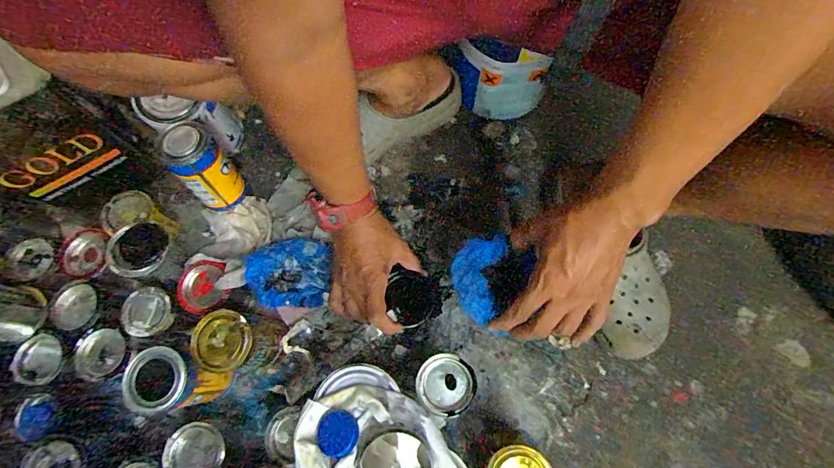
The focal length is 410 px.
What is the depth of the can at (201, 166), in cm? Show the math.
Edge pixels: (168, 128), (235, 205)
True size: about 15.1 cm
Size in pixels = sqrt((235 - 168)^2 + (205 - 128)^2) = 102 px
Distance from the camera = focal length * true size / size in pixels = 410 * 15.1 / 102 = 60.7 cm
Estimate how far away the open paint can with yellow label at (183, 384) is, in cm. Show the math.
Edge pixels: (120, 380), (231, 380)
True size: about 14.4 cm
Size in pixels = 231 - 120 = 111 px
Distance from the camera = focal length * true size / size in pixels = 410 * 14.4 / 111 = 53.2 cm
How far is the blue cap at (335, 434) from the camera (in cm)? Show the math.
Edge pixels: (337, 408), (337, 460)
True size: about 5.6 cm
Size in pixels = 460 - 408 = 52 px
Distance from the camera = focal length * true size / size in pixels = 410 * 5.6 / 52 = 44.2 cm
